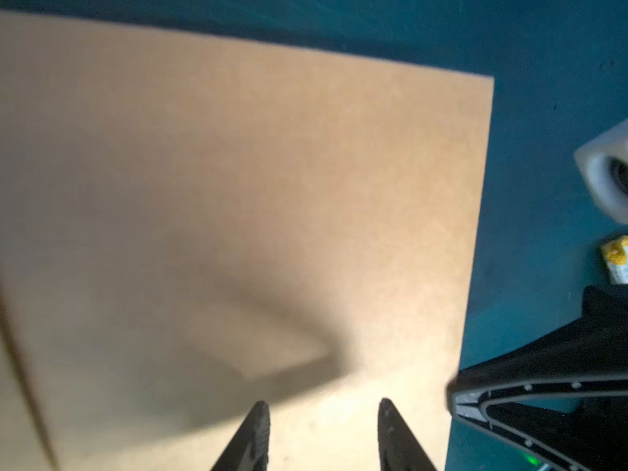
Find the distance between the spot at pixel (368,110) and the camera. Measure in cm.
9.9
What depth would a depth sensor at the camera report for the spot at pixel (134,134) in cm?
8.5
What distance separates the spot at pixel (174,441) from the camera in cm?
9.8
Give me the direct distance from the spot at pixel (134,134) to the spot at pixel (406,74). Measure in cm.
9.5
